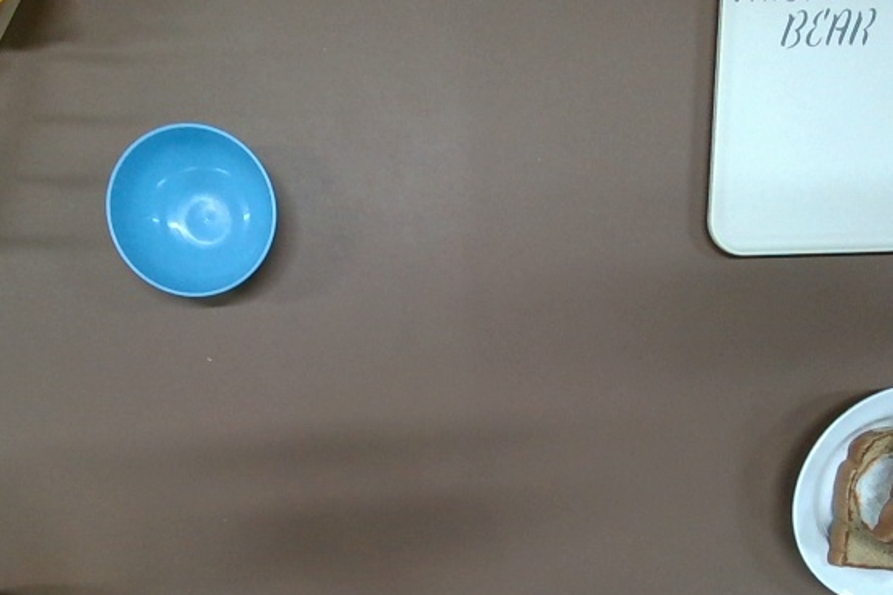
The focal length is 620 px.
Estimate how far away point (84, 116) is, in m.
0.524
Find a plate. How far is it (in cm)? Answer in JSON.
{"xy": [863, 586], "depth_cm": 59.3}
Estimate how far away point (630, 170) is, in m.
0.552
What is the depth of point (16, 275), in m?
0.543
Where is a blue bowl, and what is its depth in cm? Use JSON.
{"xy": [189, 196], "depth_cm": 52.2}
